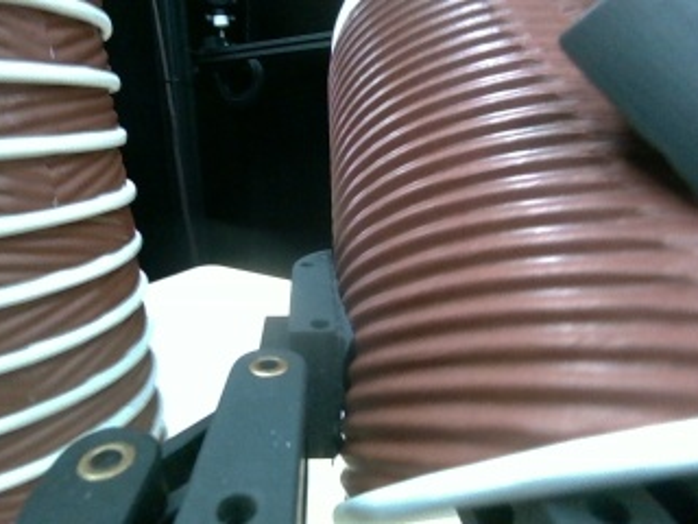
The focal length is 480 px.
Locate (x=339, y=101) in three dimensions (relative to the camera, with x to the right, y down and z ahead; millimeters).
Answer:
(-3, -40, 120)

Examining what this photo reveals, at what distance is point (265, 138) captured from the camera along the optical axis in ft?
2.785

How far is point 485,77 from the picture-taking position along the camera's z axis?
80mm

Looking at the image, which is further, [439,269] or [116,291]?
[116,291]

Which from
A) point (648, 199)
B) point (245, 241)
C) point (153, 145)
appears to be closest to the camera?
point (648, 199)

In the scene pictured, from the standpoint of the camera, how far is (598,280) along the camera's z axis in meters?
0.064

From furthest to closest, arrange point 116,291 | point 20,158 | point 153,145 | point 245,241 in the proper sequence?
1. point 245,241
2. point 153,145
3. point 116,291
4. point 20,158

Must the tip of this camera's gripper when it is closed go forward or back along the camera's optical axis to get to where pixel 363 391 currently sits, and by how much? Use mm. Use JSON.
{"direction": "back", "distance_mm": 33}

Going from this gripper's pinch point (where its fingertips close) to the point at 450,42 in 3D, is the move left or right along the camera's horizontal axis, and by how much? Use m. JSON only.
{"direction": "right", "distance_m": 0.017}

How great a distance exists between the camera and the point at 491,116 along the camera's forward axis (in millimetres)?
78

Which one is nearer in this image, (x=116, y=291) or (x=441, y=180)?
(x=441, y=180)

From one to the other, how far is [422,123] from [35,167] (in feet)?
0.266

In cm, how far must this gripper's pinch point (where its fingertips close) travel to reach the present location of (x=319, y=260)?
1.2

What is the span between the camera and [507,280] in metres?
0.068

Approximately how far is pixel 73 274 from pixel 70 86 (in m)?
0.043

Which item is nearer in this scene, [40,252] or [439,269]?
[439,269]

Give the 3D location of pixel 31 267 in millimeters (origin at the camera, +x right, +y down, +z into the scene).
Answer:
(-69, 1, 98)

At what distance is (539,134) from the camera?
0.074m

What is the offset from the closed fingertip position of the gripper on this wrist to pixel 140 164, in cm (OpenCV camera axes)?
(-38.4, -18.6, 72.7)

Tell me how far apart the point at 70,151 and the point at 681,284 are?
0.115 metres

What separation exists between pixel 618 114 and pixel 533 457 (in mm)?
50

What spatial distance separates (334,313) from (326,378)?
1.2 cm

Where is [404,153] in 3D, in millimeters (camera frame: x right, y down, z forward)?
(10, -19, 85)

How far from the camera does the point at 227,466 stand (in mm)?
54

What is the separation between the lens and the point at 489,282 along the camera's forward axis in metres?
0.069

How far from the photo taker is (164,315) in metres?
0.504
